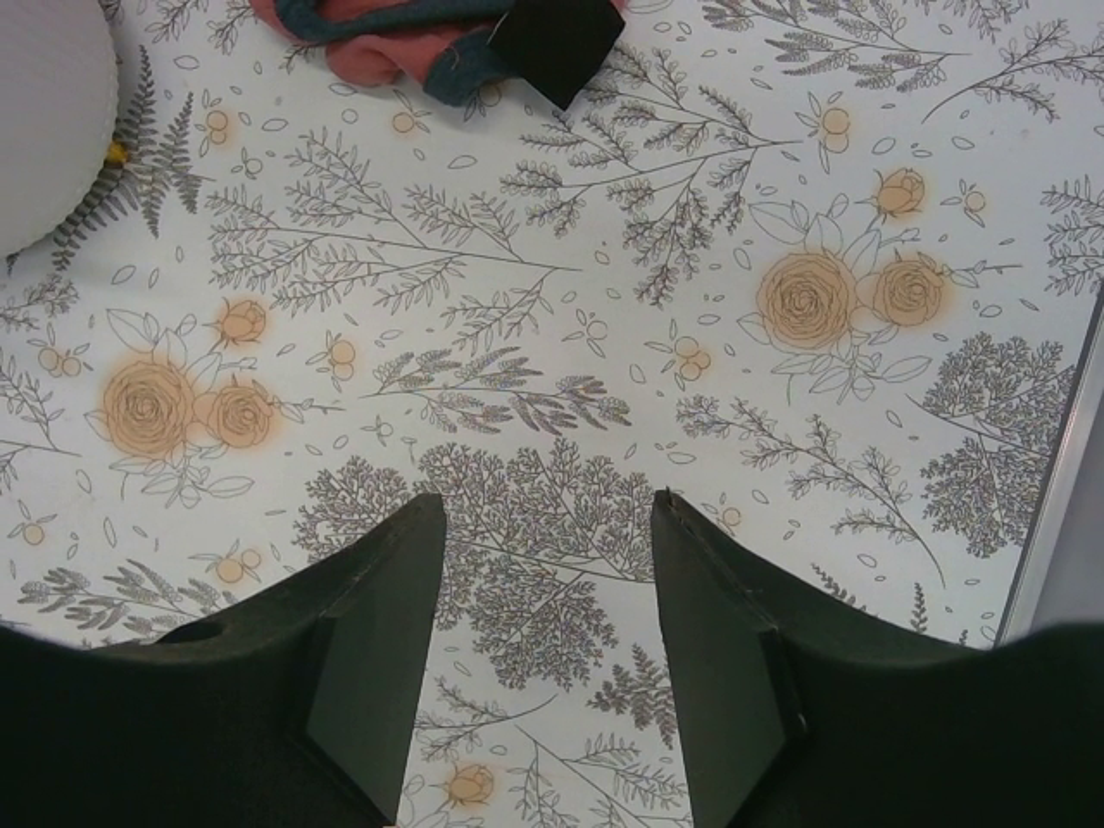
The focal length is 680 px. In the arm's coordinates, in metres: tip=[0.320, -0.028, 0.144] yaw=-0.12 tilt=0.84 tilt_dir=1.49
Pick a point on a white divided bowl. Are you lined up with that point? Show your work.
White divided bowl: pixel (59, 78)
Spot straight below the gripper: (563, 458)
Error right in the image ~ -0.171 m
Error up in the image ~ 0.132 m
Image right, in the arm's axes = (cos(yaw), sin(yaw)) = (cos(-0.12), sin(-0.12)) = (0.993, -0.120)
Image up, in the arm's axes = (-sin(yaw), cos(yaw)) = (0.120, 0.993)
Move = error right * image right + error up * image up = -0.171 * (0.993, -0.120) + 0.132 * (0.120, 0.993) = (-0.154, 0.152) m
Target = tip + move = (0.320, -0.028) + (-0.154, 0.152) = (0.166, 0.124) m
Distance to move = sqrt((-0.154)**2 + 0.152**2) = 0.216 m
Lined up (within 0.02 m)? 0.216 >= 0.02, so no
